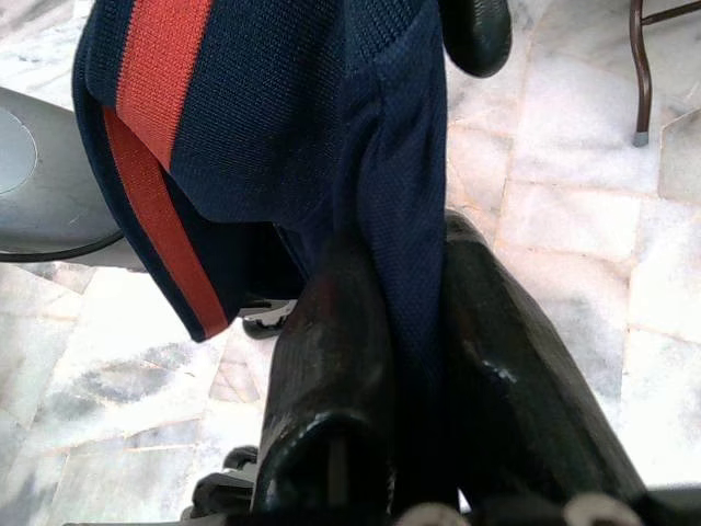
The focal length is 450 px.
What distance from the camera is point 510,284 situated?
0.062m

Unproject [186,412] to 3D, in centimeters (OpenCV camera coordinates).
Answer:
(-30.7, 28.8, 82.2)

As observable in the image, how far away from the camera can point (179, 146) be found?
0.096 m

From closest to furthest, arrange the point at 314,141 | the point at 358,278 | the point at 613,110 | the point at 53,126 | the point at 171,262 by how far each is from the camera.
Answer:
the point at 358,278 → the point at 314,141 → the point at 171,262 → the point at 53,126 → the point at 613,110

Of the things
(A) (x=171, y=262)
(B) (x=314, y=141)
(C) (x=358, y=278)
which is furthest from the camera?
(A) (x=171, y=262)

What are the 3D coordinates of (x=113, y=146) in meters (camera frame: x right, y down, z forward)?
(-0.062, -0.029, 0.114)

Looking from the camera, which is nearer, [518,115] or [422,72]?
[422,72]

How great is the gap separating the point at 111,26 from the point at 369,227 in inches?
2.56

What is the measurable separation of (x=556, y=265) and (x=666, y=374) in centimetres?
22.7

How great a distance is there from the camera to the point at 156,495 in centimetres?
77.7

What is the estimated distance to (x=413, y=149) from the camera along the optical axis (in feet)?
0.224

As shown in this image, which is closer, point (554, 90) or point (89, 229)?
point (89, 229)

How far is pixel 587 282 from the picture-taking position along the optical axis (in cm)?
74.5

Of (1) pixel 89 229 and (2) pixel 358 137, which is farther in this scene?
(1) pixel 89 229

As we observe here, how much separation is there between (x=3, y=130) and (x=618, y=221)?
2.771ft

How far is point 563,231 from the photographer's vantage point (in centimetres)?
78.0

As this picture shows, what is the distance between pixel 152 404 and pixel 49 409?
0.234 meters

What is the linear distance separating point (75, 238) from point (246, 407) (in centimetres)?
65.6

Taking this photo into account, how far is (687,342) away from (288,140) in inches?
32.21

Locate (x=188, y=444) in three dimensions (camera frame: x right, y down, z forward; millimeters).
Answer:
(-294, 338, 800)

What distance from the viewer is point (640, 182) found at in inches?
30.87

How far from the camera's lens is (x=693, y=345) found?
68.6 centimetres

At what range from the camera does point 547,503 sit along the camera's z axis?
0.199 feet
